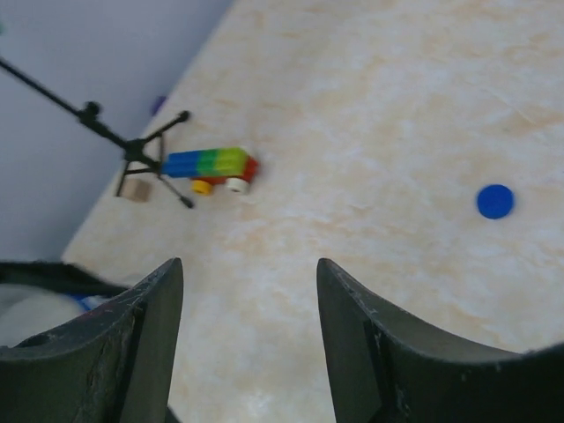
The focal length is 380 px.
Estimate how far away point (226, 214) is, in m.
0.514
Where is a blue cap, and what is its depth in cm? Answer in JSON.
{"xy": [495, 200], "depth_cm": 33.6}
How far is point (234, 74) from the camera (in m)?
0.635
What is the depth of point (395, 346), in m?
0.069
